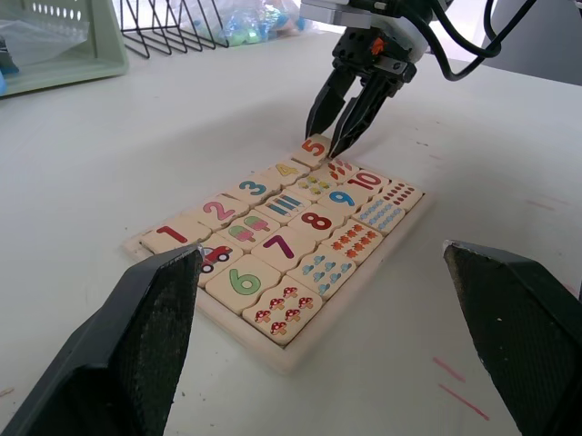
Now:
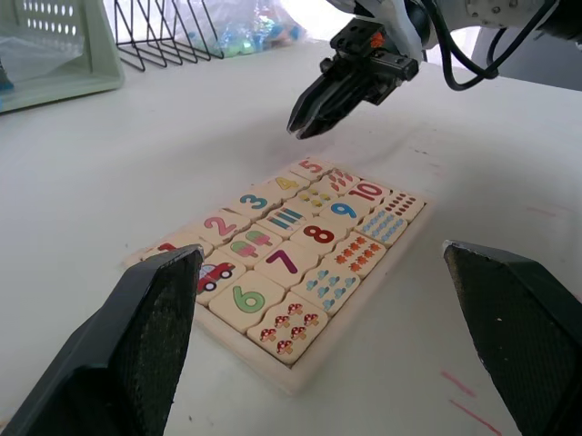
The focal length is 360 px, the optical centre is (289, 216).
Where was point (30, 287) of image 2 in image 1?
[31, 265]
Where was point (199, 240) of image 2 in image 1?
[198, 224]
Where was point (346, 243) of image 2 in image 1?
[344, 230]
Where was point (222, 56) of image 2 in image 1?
[227, 45]
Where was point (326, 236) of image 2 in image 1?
[323, 223]
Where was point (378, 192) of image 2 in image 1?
[377, 181]
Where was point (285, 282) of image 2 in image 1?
[281, 266]
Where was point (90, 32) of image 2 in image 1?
[95, 17]
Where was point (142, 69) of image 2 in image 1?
[146, 56]
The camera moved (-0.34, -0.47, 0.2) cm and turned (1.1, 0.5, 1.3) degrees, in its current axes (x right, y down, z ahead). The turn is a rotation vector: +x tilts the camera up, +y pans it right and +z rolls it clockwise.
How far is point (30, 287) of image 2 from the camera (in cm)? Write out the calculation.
Match in image 1: (31, 265)
Lens distortion: small
With the camera's turn undone = (31, 265) rotated by (-1.1, -0.5, -1.3) degrees = (27, 278)
Disparity in y = 278 - 287 = -9 px, too small to triangulate
Estimated depth ≈ 19.0 cm
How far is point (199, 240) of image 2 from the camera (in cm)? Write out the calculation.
Match in image 1: (198, 224)
Lens distortion: small
With the camera's turn undone = (198, 224) rotated by (-1.1, -0.5, -1.3) degrees = (195, 233)
Disparity in y = 233 - 240 = -7 px, too small to triangulate
Estimated depth ≈ 22.9 cm
